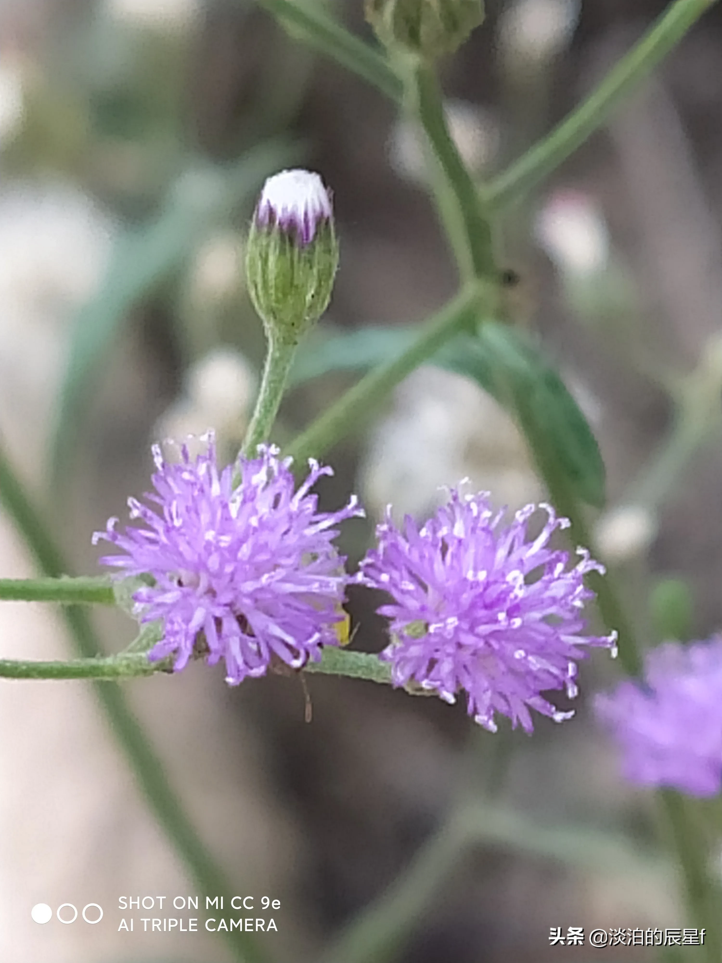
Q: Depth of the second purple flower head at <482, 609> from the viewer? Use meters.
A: 0.057m.
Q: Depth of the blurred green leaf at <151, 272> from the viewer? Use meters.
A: 0.094m.
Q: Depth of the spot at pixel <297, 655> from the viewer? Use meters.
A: 0.056m.
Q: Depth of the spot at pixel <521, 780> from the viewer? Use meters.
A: 0.131m.
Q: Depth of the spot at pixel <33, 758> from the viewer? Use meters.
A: 0.123m.
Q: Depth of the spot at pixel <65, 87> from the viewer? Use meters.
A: 0.125m.
